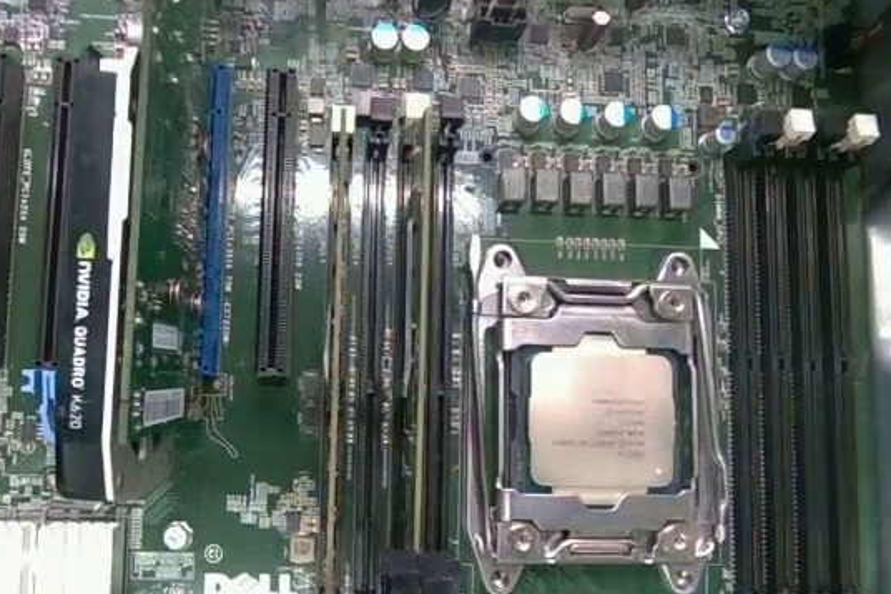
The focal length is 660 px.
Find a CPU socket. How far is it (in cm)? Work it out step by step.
Location: (595, 420)
Opposite edges: (467, 416), (717, 416)
Size in the image = 717 − 467 = 250 px
Real size ≈ 7.6 cm
Distance = focal length × real size ÷ size in the image = 660 × 7.6 ÷ 250 = 20.1 cm
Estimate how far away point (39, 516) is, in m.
0.18
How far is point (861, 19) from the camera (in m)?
0.21
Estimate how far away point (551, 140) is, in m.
0.20
